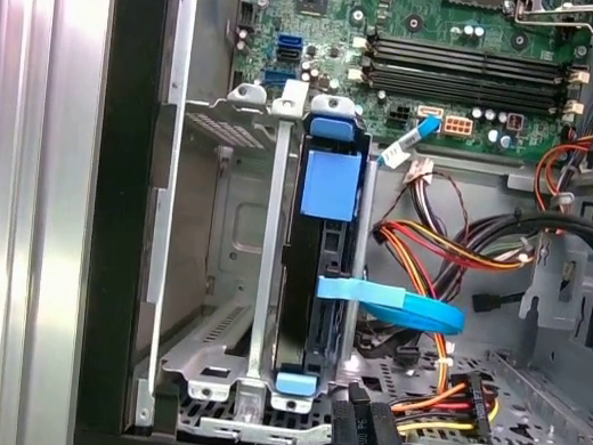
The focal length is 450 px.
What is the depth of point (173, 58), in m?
0.166
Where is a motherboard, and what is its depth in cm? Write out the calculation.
Position in the image: (419, 42)
Edges: (236, 40), (585, 69)
Span in pixels = √((585 - 236)² + (69 - 40)²) = 350 px
True span ≈ 23.6 cm
Distance = focal length × true span / span in pixels = 450 × 23.6 / 350 = 30.3 cm
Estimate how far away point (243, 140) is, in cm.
28.3
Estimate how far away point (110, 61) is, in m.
0.160
